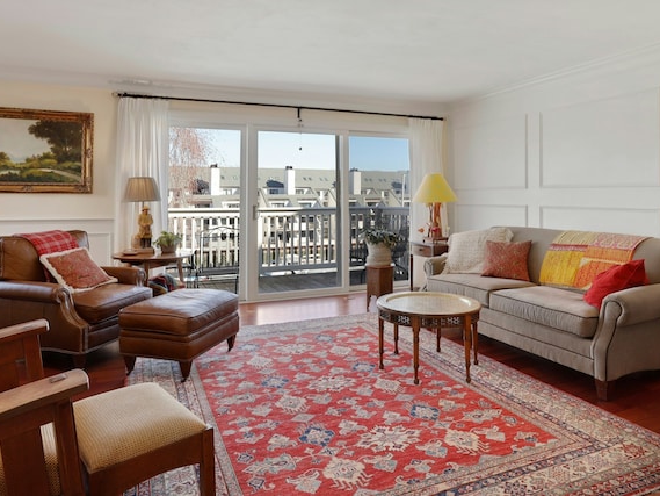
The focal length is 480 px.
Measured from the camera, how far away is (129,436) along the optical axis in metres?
1.45

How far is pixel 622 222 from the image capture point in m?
4.13

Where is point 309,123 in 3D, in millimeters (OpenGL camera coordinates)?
(-241, 1445, -5564)

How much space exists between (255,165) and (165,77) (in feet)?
4.17

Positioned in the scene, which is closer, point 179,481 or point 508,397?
point 179,481

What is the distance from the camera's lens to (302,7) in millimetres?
3025

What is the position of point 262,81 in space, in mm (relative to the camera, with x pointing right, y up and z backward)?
(-686, 1696, -4896)

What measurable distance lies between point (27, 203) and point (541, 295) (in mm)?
4608

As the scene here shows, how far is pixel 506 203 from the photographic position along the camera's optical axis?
5.34 metres

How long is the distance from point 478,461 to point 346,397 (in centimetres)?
88

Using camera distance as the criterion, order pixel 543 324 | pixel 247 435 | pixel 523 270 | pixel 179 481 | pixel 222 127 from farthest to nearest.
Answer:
pixel 222 127 → pixel 523 270 → pixel 543 324 → pixel 247 435 → pixel 179 481

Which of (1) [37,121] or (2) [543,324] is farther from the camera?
(1) [37,121]

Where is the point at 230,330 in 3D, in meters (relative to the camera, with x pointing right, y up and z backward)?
(-0.72, -0.60, -3.47)

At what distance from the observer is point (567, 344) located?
2.86m

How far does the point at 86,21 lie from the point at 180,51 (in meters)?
0.79

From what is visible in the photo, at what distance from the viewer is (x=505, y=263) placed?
395cm

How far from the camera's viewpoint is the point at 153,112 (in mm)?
4850

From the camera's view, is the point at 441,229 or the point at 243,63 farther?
the point at 441,229

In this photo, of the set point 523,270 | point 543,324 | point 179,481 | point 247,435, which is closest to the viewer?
point 179,481

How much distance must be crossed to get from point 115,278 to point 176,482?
7.93ft

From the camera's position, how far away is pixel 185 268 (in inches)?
217

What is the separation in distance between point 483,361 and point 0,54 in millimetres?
4561

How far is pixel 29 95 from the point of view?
4.57m
